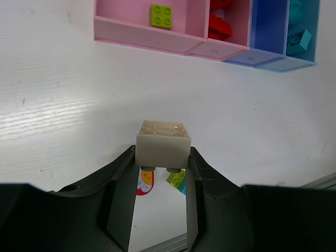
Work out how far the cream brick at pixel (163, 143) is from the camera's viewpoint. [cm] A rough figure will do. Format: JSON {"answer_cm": 12}
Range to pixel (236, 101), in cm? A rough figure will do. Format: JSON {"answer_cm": 39}
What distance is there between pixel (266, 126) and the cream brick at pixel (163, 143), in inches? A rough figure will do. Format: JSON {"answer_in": 14}
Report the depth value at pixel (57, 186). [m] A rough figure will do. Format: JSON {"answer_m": 0.30}
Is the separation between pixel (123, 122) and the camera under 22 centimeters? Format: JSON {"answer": false}
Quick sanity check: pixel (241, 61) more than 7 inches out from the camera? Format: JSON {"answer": true}
